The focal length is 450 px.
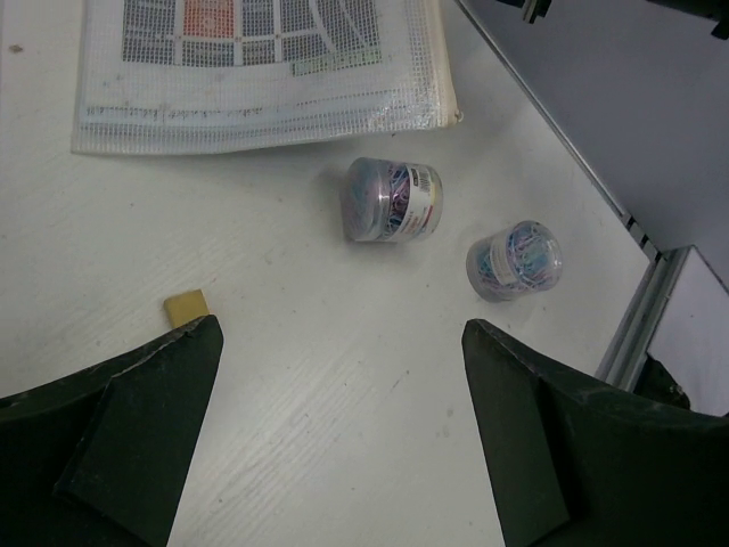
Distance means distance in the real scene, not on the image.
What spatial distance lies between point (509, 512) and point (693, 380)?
0.528m

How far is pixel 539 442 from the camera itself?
0.288 feet

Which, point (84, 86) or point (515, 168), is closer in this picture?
point (84, 86)

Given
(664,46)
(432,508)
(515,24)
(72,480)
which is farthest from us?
(515,24)

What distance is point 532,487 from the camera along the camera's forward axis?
0.092 meters

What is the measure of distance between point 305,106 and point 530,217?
257 mm

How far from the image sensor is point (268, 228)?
1.032ft

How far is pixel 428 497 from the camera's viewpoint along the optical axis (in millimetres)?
321

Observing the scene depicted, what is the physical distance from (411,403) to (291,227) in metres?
0.158

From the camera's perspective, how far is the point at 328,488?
0.290 meters

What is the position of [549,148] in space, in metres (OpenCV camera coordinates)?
(0.211, -0.141, 0.485)

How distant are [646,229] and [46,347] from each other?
64.4 cm

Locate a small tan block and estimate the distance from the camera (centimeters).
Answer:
(186,308), 26.5 centimeters

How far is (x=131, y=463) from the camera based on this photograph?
9.4 cm

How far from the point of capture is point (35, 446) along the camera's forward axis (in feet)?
0.217

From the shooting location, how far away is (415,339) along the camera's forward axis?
0.348m

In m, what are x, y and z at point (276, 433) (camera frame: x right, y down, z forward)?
(-0.051, 0.099, 0.283)

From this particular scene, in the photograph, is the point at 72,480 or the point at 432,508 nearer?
the point at 72,480
